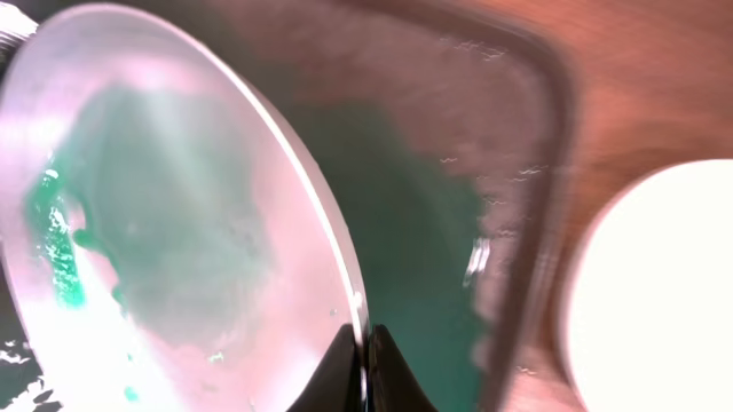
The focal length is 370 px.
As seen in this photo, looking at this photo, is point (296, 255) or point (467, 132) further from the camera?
point (467, 132)

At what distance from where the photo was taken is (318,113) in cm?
19.9

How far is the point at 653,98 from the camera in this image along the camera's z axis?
0.238 metres

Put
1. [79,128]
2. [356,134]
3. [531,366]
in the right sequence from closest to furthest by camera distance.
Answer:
[79,128] → [356,134] → [531,366]

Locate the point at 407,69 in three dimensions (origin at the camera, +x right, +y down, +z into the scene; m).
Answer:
(0.024, -0.075, 0.206)

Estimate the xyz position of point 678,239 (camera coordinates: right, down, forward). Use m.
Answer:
(0.206, 0.023, 0.240)

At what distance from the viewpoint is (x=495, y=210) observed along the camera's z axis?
221mm

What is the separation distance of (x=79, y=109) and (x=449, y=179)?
176 millimetres

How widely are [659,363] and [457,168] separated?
19.4 centimetres

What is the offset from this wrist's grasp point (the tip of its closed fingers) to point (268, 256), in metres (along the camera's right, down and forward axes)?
(-0.031, -0.018, 0.027)

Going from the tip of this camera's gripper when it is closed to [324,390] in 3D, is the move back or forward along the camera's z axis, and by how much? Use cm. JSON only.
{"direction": "back", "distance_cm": 3.4}

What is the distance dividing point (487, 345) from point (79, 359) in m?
0.211

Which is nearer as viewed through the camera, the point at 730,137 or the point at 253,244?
the point at 253,244

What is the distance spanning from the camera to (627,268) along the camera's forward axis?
0.769ft

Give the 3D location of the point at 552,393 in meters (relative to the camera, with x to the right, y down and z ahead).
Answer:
(0.122, 0.122, 0.237)

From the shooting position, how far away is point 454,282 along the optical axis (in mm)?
219

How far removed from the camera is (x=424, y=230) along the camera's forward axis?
0.702 ft

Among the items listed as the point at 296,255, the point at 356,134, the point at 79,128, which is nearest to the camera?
the point at 296,255

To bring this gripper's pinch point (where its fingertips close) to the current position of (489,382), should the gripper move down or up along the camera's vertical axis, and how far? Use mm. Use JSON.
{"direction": "down", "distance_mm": 75}

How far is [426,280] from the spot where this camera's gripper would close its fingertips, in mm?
127

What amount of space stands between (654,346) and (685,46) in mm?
198

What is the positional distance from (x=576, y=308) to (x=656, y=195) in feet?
0.279

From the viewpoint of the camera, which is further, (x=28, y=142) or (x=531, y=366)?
(x=531, y=366)

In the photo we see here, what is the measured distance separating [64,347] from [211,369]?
3.00 inches

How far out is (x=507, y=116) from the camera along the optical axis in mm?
219

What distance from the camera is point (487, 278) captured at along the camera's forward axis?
0.732ft

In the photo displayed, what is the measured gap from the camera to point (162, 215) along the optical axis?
139 millimetres
